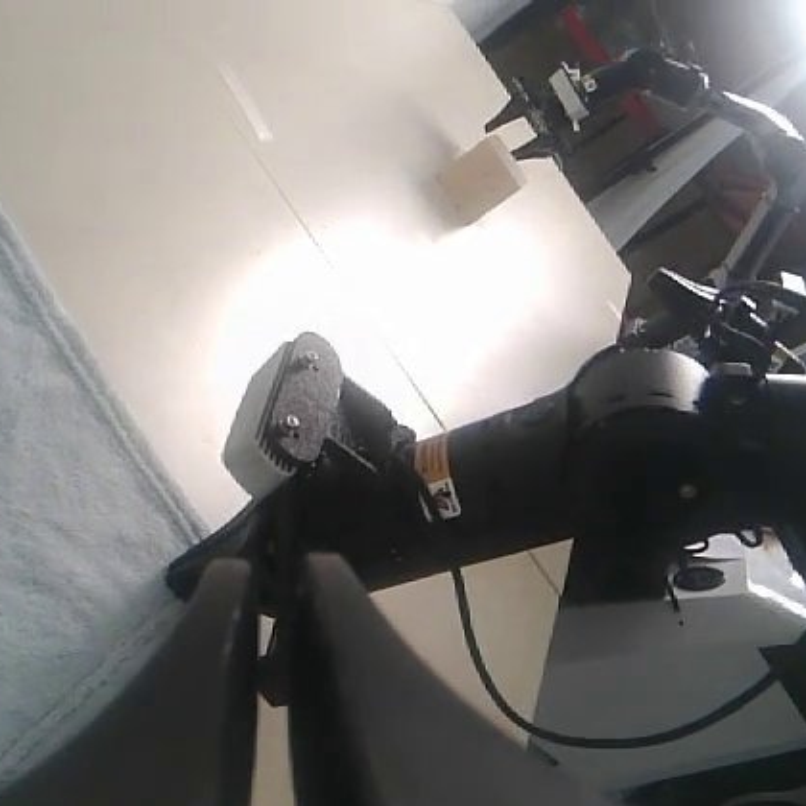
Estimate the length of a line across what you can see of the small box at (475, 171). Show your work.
Physical size ≈ 8.0 cm
Opposite edges: (462, 153), (499, 205)
Size in the image = sqrt((499 - 462)^2 + (205 - 153)^2) = 64 px
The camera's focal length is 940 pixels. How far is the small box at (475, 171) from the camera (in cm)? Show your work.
Depth = focal length * physical size / size in the image = 940 * 8.0 / 64 = 117.5 cm
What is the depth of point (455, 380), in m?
0.890
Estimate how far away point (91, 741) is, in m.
0.074
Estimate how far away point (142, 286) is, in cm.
58.3
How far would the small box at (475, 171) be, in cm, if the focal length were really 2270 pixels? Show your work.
Depth = focal length * physical size / size in the image = 2270 * 8.0 / 64 = 283.8 cm
